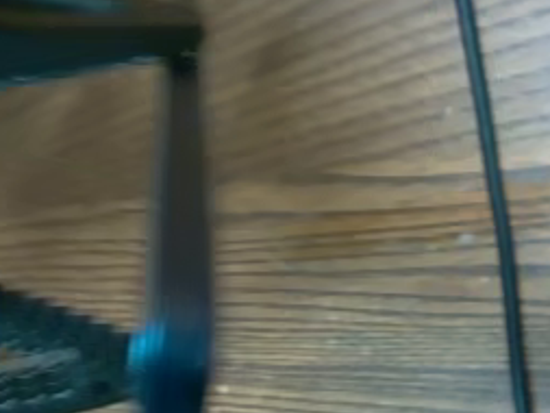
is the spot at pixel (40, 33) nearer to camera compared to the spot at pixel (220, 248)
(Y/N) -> Y
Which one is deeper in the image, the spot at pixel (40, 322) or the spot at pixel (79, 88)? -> the spot at pixel (79, 88)
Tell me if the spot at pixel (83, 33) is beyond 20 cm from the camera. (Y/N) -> N
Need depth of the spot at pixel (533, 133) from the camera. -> ~24.0 cm
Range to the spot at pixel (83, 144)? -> ~32.1 cm
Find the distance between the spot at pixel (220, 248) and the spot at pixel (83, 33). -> ~18.0 cm
